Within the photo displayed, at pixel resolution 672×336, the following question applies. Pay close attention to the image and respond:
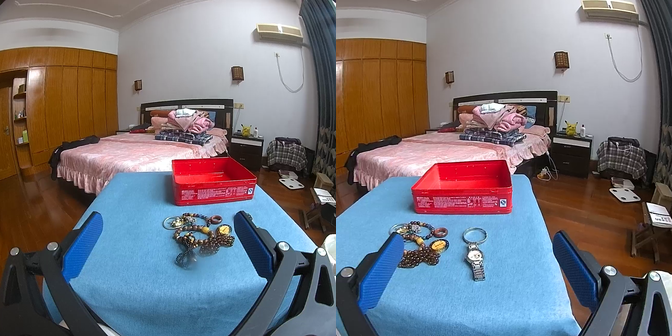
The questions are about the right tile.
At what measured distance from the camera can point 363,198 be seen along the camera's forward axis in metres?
0.480

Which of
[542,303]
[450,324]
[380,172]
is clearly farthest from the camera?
[380,172]

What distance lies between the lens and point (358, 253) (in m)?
0.248

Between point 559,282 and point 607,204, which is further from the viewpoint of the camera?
point 607,204

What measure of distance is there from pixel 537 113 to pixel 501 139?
1.138 m

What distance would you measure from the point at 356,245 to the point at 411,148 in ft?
4.690

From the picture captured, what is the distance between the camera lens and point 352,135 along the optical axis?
2346mm

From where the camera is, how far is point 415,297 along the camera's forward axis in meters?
0.192

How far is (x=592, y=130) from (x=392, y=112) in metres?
3.452

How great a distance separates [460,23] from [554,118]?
256.9 cm

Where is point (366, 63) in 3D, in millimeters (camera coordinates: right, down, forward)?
(-2376, -1996, 2225)

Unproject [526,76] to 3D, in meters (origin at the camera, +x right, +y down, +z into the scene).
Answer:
(0.369, -1.354, 2.477)

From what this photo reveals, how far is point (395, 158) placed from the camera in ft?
3.817

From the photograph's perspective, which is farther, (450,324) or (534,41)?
(534,41)

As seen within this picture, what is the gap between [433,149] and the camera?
4.711 ft

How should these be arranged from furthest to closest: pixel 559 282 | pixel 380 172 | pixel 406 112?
pixel 406 112 > pixel 380 172 > pixel 559 282

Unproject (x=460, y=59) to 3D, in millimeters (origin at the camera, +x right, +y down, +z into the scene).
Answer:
(-740, -2054, 2952)

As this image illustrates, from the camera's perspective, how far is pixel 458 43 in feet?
9.362

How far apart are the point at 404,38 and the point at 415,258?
13.956ft

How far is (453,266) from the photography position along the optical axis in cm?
26.4

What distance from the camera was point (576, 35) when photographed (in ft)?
6.249

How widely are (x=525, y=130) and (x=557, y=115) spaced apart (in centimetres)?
57.6

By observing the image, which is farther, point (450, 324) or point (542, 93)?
point (542, 93)
